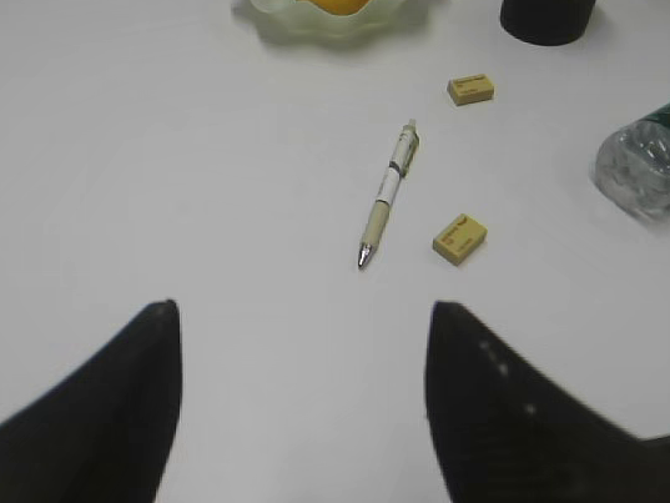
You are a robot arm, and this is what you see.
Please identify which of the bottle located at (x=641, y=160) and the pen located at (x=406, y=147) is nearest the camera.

bottle

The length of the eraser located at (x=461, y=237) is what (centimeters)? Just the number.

3.1

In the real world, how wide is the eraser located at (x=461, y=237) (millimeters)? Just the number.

21

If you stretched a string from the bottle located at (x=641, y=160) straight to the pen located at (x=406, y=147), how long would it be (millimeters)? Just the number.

151

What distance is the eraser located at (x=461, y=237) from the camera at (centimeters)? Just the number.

39.4

